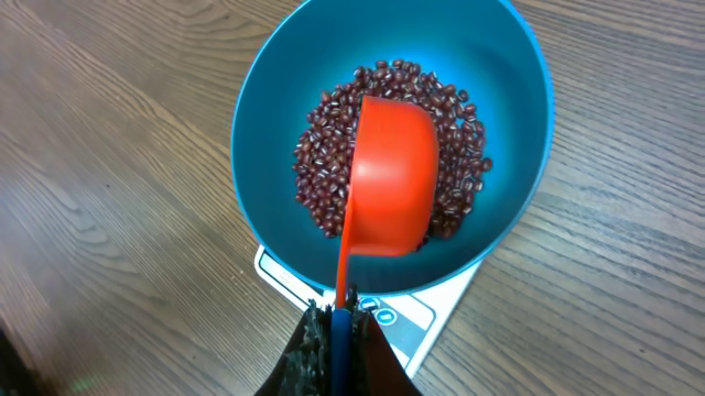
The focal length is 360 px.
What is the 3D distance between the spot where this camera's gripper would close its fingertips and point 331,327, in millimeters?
17

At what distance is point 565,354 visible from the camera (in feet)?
0.72

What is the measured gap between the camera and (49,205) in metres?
0.45

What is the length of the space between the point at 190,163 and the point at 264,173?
0.577 feet

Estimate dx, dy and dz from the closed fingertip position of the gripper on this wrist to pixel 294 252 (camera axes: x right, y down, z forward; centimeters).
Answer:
(-3.1, -0.3, 10.6)

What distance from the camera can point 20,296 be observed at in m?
0.46

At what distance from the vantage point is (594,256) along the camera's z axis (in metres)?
0.22

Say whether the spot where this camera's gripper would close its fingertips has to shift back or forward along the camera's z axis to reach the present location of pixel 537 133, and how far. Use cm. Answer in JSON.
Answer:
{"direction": "forward", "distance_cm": 6.1}

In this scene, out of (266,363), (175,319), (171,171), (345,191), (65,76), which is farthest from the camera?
(65,76)

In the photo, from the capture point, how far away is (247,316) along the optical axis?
31.5 centimetres

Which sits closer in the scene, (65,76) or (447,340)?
(447,340)

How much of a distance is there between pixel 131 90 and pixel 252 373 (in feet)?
1.12

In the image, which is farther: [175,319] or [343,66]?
[175,319]

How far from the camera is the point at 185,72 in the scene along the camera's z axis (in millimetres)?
379

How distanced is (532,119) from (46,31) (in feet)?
2.11

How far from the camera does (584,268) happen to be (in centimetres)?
22.0

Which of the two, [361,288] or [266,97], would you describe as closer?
[361,288]

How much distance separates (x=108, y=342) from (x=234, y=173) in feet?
1.03

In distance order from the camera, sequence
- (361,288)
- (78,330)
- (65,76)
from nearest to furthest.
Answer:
(361,288) → (78,330) → (65,76)

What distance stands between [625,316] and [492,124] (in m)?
0.14

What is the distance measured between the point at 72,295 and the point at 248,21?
37.3cm

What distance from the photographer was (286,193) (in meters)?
0.23

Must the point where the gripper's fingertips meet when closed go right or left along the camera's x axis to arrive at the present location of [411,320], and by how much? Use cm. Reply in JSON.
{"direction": "right", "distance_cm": 4.2}

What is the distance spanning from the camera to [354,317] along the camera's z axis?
3.35 inches

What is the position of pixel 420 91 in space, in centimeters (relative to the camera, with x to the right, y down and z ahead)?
(4.5, -6.6, 22.6)

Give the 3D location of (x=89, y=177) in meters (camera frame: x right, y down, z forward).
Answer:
(-0.312, -0.023, 0.426)

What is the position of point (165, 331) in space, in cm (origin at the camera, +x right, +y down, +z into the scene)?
(-18.2, 13.4, 35.1)
